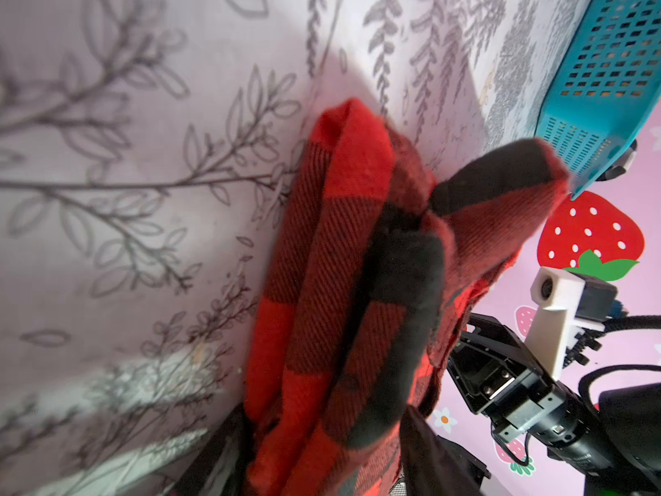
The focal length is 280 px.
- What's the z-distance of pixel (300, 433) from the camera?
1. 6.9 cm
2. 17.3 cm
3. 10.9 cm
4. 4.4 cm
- 1
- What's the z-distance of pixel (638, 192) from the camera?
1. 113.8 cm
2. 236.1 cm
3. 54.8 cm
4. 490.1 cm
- 3
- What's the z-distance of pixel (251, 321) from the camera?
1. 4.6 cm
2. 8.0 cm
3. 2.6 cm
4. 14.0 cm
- 2
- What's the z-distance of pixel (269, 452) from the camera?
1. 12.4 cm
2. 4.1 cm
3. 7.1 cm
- 3
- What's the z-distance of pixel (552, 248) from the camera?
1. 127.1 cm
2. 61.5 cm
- 2
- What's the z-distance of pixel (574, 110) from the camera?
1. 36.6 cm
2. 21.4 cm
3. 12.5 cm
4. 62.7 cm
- 1
